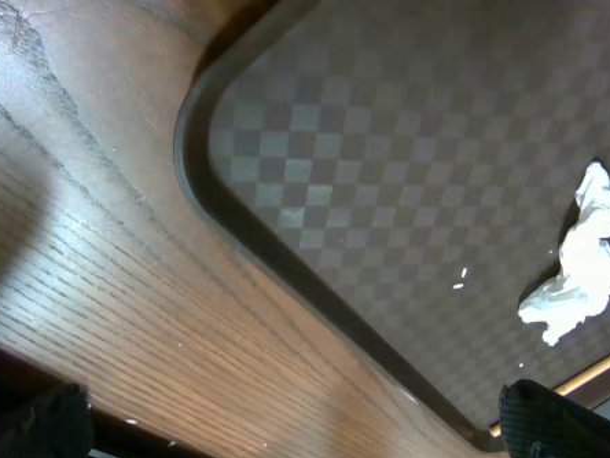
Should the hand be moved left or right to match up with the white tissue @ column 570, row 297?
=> Right, as far as I can tell.
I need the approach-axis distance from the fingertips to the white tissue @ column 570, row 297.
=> About 17.5cm along the axis.
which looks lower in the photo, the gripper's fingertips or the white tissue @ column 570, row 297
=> The gripper's fingertips are lower in the photo.
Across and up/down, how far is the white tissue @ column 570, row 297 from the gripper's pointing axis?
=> Go 18.3cm to the right and 8.4cm down.
